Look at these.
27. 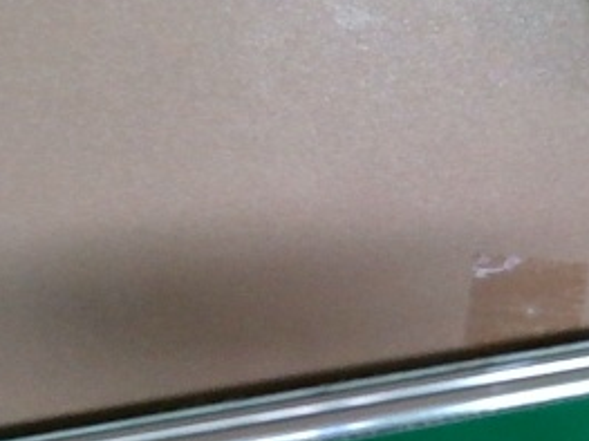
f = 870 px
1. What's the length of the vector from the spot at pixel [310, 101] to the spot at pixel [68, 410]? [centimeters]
9.5
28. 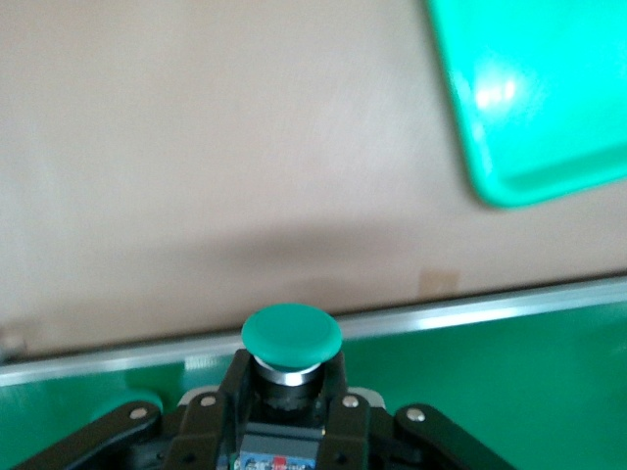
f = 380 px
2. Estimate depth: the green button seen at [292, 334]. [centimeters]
14.4
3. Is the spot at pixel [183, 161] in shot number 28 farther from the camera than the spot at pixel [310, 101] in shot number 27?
yes
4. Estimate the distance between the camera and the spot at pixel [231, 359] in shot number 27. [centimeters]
21.7
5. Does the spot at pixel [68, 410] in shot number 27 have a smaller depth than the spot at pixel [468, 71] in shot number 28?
yes
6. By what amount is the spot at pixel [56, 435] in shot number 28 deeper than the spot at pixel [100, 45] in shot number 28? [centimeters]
4.8
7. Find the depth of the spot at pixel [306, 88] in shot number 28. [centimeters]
27.5
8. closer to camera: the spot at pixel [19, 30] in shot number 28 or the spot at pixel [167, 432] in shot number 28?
spot at pixel [167, 432] in shot number 28
